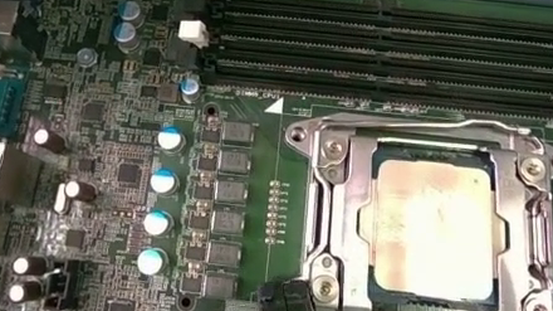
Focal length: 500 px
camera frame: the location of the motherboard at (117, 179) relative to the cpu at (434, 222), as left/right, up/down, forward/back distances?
Left: 0.108m; up: 0.013m; forward: 0.011m
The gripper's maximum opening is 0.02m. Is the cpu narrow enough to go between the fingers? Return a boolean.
False
